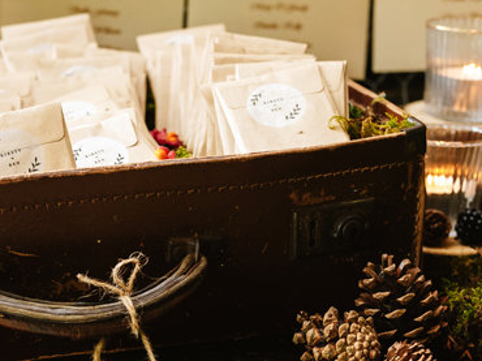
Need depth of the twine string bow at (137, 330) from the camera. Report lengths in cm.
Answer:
Somewhere near 92.4cm.
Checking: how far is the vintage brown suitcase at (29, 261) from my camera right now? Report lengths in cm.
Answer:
I'd estimate 95.8cm.
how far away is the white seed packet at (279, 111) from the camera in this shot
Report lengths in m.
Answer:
About 1.016m from the camera.
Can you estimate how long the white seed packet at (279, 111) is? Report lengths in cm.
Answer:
Best guess, 8.4cm.
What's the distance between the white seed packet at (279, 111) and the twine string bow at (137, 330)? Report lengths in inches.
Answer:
Somewhere around 8.2in.
